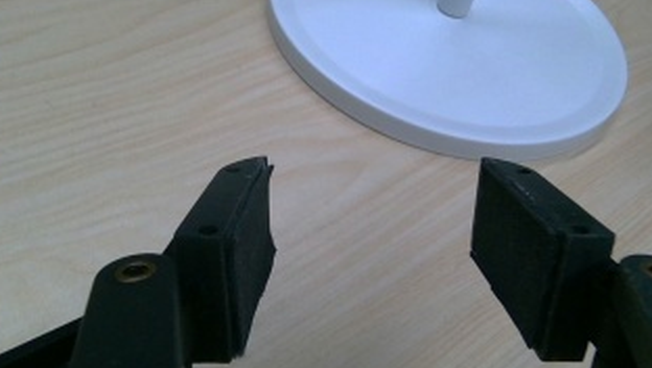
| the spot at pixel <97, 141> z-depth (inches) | 7.4 |
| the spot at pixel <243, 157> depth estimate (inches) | 7.5 |
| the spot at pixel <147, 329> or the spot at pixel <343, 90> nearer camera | spot at pixel <147, 329> |
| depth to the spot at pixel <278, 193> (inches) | 7.2 |
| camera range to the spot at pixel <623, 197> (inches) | 8.2 |
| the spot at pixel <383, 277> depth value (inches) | 6.6 |
